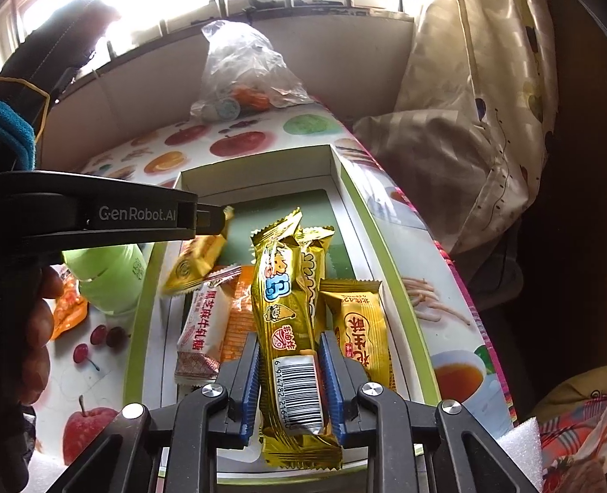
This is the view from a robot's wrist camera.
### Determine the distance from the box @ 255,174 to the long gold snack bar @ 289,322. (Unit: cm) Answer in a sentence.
Measured point to point, the box @ 255,174 and the long gold snack bar @ 289,322 are 17 cm apart.

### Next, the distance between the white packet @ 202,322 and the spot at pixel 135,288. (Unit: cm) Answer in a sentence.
The vector from the white packet @ 202,322 to the spot at pixel 135,288 has a length of 8 cm.

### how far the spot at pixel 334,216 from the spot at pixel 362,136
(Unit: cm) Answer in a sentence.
The actual distance between the spot at pixel 334,216 and the spot at pixel 362,136 is close to 44 cm.

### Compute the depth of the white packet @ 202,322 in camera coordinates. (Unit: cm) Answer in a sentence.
In camera coordinates, the white packet @ 202,322 has a depth of 13 cm.

